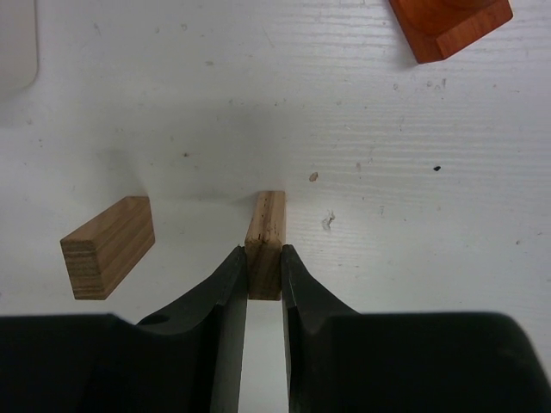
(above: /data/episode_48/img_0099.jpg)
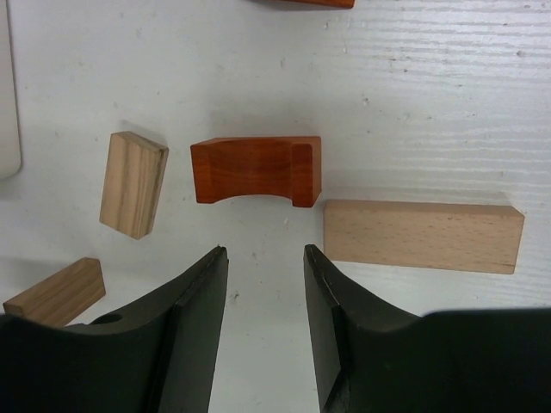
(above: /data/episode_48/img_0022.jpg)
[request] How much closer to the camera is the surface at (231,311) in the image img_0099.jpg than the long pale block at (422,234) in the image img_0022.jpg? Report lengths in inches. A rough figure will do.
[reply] 3 inches.
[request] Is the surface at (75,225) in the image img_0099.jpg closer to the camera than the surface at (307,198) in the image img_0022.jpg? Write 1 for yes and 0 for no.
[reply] 0
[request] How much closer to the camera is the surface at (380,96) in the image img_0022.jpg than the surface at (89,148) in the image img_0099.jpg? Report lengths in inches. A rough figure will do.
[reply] 1 inch.
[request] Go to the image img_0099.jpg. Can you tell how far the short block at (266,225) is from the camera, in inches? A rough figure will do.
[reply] ~6 inches.
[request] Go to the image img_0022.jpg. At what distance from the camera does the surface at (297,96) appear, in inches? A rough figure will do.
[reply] ~7 inches.
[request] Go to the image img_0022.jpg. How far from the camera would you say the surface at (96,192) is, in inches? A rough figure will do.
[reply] ~9 inches.
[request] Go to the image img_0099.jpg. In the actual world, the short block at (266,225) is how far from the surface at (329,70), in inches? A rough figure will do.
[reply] ~3 inches.
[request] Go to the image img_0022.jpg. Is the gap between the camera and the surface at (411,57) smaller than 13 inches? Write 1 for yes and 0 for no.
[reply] 1
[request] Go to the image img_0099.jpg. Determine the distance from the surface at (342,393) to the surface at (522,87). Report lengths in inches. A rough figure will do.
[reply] ~8 inches.
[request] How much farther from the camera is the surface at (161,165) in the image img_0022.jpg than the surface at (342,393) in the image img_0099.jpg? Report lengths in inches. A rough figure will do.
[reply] 7 inches.
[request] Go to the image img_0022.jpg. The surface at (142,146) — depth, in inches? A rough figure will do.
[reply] ~7 inches.
